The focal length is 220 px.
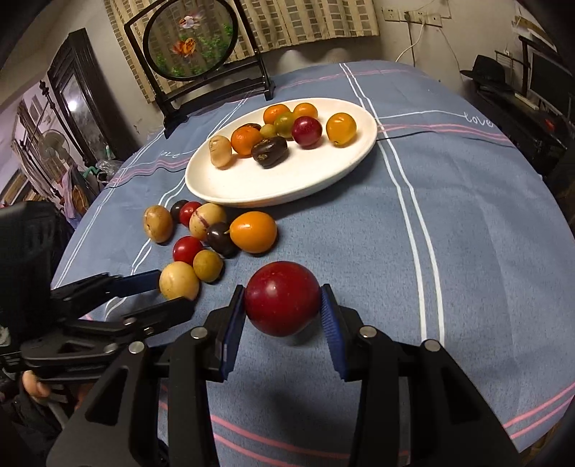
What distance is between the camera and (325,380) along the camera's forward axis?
0.114 m

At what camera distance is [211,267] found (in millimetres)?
178

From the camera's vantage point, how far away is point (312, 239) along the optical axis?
0.185m

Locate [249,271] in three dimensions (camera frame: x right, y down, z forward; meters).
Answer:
(-0.030, 0.031, 0.183)

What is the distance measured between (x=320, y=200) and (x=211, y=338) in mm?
163

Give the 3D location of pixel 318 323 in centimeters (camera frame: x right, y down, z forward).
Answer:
(2.3, 5.9, 14.1)

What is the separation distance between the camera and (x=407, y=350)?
0.068 metres

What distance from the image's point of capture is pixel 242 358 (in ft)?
0.448

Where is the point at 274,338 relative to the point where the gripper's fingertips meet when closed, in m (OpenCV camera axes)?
(-0.009, 0.035, 0.013)

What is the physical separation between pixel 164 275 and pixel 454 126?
0.393 metres

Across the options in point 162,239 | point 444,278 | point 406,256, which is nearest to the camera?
point 444,278

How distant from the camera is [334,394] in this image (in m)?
0.106

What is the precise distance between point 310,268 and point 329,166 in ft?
0.406

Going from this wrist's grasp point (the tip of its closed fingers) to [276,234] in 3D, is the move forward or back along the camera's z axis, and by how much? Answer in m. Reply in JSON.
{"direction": "forward", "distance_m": 0.069}

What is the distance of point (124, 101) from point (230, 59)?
1001mm

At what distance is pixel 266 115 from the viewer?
0.309 metres

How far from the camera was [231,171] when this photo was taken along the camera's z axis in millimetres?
284

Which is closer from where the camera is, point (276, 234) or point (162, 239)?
point (276, 234)

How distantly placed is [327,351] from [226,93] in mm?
671

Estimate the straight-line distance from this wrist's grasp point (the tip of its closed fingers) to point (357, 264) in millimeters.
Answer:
63

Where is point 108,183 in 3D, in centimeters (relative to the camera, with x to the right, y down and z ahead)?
(-51.1, -15.1, 47.9)

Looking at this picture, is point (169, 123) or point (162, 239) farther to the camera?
point (169, 123)

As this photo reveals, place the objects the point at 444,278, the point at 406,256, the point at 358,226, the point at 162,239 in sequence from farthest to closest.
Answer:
1. the point at 162,239
2. the point at 358,226
3. the point at 406,256
4. the point at 444,278

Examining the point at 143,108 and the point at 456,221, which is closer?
the point at 456,221

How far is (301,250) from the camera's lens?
0.181 metres

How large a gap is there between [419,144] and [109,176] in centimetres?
155.7

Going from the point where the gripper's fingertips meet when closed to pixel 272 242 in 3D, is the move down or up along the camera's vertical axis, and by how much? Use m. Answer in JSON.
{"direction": "up", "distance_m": 0.031}
